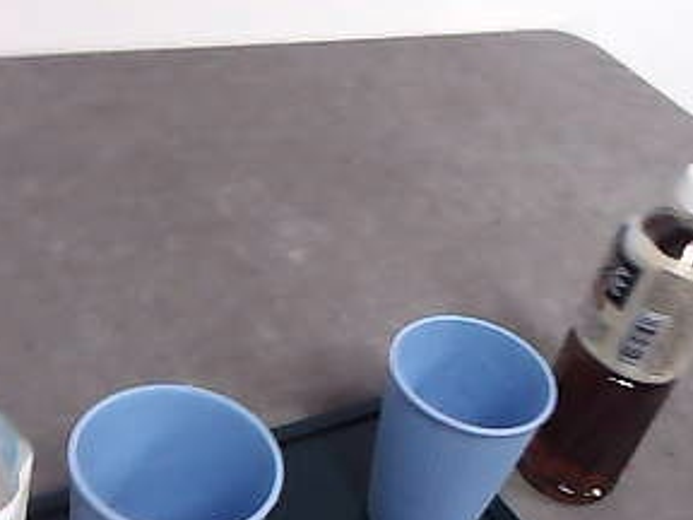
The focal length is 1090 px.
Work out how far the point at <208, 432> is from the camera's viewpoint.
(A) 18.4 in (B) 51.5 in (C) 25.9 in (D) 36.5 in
(A) 18.4 in
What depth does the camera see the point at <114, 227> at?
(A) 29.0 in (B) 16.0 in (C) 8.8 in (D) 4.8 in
(A) 29.0 in
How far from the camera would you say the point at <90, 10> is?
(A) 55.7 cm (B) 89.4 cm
(B) 89.4 cm
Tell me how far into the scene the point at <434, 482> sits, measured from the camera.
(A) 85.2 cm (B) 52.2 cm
(B) 52.2 cm
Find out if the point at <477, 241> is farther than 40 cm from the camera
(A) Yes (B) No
(A) Yes
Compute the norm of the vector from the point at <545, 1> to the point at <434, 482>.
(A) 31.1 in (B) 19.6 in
(A) 31.1 in
